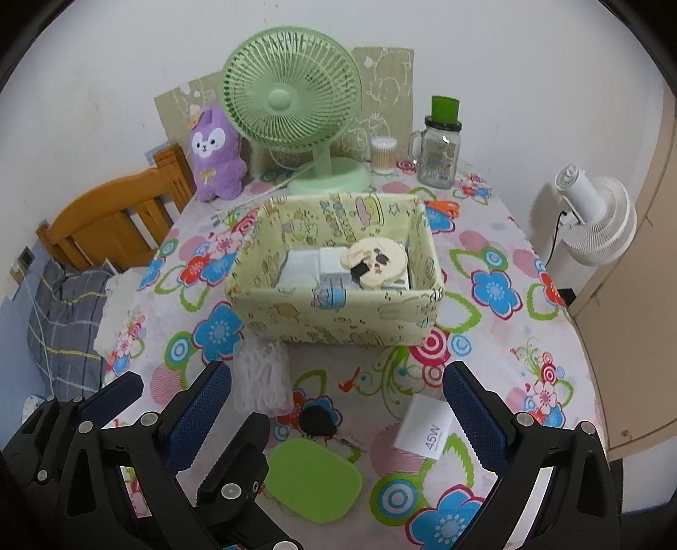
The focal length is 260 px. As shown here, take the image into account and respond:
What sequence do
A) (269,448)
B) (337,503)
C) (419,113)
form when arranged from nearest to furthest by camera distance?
(337,503) < (269,448) < (419,113)

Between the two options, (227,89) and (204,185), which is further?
(204,185)

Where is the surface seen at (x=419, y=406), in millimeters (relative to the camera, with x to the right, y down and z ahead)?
(76, 107, 214)

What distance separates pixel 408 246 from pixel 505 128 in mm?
508

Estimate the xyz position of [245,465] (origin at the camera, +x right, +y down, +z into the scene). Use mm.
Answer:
(-34, 66, 77)

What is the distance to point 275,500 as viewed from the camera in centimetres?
18.7

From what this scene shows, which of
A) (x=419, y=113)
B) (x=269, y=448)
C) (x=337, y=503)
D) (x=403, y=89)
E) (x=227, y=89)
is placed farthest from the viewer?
(x=419, y=113)

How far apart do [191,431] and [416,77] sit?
25.21 inches

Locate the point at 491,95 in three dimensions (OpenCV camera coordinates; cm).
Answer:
(36.3, -45.6, 40.1)

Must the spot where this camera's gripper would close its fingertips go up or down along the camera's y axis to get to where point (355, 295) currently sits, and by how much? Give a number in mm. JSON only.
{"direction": "up", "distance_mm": 32}

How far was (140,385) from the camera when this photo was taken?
4.87 inches

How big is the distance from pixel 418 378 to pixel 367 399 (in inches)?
2.27

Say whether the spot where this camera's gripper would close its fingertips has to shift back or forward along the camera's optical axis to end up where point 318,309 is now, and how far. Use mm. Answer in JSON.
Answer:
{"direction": "forward", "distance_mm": 92}

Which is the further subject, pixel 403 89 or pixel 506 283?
pixel 403 89

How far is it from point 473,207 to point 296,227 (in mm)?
333

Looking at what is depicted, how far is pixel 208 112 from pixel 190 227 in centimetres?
26.5

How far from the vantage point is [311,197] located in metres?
0.308

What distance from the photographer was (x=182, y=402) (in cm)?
7.5

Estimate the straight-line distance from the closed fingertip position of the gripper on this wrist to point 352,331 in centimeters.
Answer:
12.3

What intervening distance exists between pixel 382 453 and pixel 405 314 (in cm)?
13.7

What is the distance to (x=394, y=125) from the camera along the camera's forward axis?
1.633 feet

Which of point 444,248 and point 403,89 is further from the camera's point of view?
point 403,89

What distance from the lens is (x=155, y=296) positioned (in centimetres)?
36.5

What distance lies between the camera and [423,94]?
0.432 meters

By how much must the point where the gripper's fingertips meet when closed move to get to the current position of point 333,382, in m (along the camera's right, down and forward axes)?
(-0.005, 0.061, 0.133)

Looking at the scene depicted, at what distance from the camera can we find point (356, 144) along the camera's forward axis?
1.777 feet

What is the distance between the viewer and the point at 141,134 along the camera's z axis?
0.445 metres
